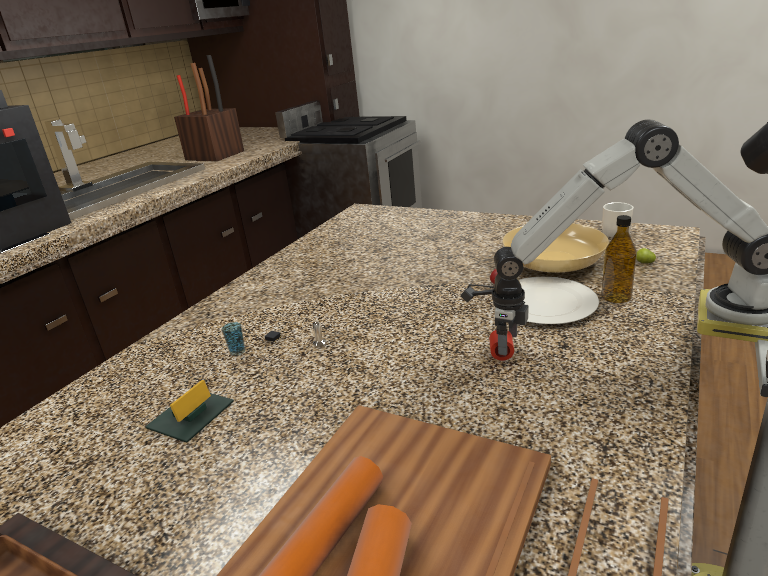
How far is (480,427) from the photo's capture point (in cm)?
106.0

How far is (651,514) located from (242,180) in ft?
10.365

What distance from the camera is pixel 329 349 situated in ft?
4.465

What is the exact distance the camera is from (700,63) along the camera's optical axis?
3.298 meters

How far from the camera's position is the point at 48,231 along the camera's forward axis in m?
2.452

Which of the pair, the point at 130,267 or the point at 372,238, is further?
the point at 130,267

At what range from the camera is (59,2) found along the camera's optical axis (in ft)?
9.480

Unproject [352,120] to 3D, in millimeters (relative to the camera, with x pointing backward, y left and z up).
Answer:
(-4061, 229, 1218)

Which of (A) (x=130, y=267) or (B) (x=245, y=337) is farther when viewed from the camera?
(A) (x=130, y=267)

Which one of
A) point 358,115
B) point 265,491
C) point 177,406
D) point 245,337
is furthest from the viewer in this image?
point 358,115

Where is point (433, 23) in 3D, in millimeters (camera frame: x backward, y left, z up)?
(-3910, -347, 1852)

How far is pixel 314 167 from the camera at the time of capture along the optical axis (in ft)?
12.311

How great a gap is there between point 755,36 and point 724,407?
7.053 ft

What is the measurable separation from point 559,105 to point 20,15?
3.137 meters

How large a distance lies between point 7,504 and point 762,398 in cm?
270.9

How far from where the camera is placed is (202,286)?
10.924ft

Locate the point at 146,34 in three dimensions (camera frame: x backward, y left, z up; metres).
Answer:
(-3.386, 1.440, 1.537)

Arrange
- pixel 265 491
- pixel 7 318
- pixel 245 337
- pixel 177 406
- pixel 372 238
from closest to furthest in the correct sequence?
1. pixel 265 491
2. pixel 177 406
3. pixel 245 337
4. pixel 372 238
5. pixel 7 318

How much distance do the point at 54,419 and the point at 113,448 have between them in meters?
0.211

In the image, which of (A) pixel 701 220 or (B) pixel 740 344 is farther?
(A) pixel 701 220

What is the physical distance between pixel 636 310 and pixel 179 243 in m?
2.511

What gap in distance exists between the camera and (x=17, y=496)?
1.016 meters

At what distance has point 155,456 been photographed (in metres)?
1.076
